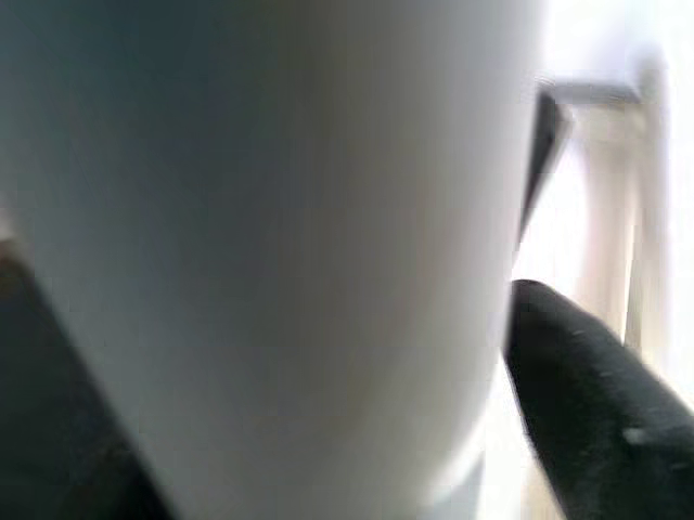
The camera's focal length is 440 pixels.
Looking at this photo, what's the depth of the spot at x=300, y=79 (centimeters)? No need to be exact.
Approximately 5 cm.
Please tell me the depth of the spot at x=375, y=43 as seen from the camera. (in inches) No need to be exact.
The spot at x=375, y=43 sits about 2 in away.
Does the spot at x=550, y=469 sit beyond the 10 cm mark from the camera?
no
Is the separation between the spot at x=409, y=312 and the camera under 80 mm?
yes
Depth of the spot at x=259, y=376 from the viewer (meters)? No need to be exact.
Around 0.06 m.
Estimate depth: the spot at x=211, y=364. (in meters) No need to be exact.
Estimated at 0.06 m.
